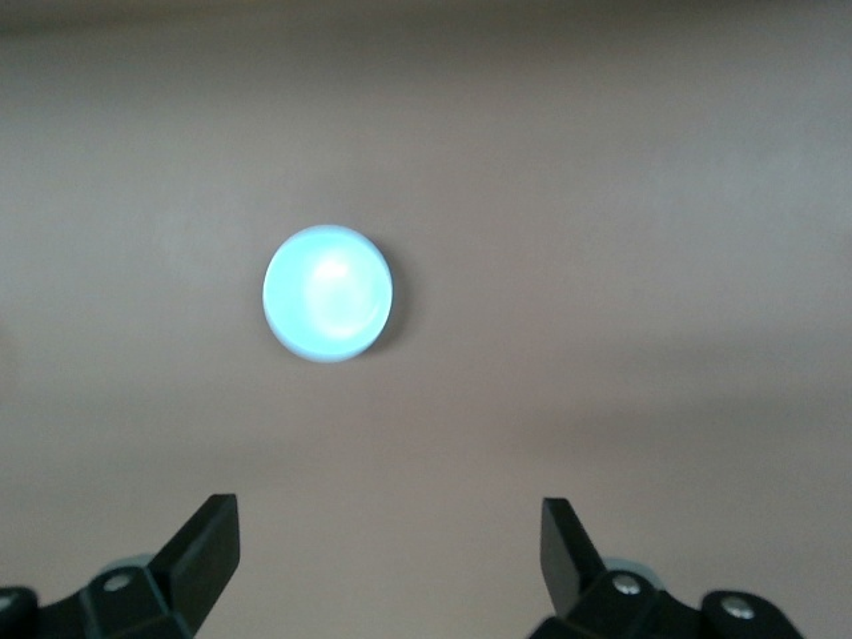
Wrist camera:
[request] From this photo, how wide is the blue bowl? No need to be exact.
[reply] 124 mm
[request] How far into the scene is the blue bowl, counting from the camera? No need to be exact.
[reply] 510 mm
